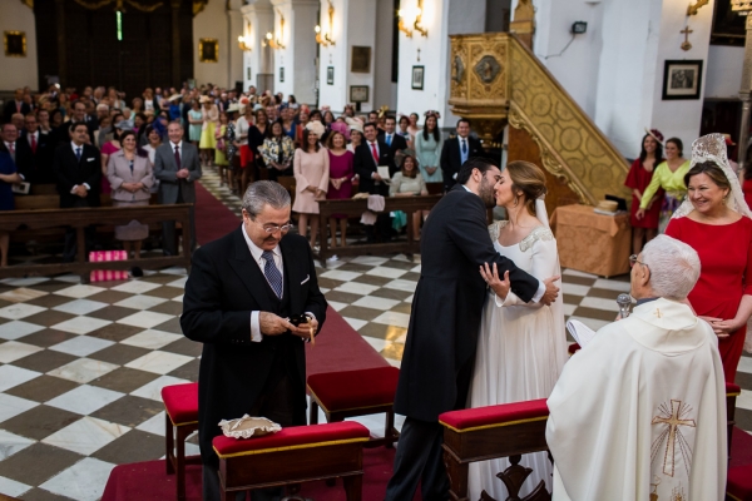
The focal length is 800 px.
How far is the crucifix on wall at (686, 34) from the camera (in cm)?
1058.6
